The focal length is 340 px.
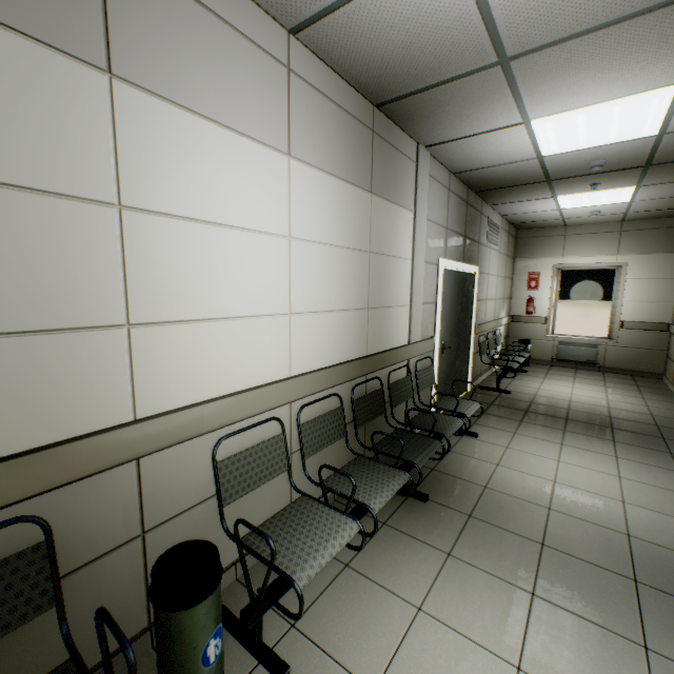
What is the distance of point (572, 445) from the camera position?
13.0ft

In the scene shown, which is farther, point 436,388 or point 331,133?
point 436,388

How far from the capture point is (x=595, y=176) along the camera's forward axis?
174 inches

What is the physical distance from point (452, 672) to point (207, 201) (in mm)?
2571

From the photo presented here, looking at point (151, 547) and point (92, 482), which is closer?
point (92, 482)

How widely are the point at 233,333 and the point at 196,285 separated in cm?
34

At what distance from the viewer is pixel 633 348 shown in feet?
24.0

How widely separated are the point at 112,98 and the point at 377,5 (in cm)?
147

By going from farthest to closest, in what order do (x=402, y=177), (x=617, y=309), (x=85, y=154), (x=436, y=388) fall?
(x=617, y=309)
(x=436, y=388)
(x=402, y=177)
(x=85, y=154)

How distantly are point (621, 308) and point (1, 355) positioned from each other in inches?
380

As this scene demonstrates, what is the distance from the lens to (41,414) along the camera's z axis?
1264mm

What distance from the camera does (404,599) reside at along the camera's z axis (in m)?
1.96

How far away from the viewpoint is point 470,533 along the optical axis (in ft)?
8.20

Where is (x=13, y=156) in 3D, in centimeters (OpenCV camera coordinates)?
(-109, -61, 114)

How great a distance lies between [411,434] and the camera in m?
3.10

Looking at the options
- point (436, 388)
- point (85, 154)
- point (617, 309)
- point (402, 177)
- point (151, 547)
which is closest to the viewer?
point (85, 154)

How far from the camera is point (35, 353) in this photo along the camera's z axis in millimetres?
1232

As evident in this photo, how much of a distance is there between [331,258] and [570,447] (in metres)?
3.60

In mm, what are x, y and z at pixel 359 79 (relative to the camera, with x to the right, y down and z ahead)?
(165, -1873, 2451)

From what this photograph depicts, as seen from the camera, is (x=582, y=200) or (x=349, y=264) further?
(x=582, y=200)

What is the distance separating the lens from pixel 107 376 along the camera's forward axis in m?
1.43

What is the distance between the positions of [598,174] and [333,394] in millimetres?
4568

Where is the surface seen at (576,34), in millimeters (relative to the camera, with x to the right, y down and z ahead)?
(1429, -1806, 2010)
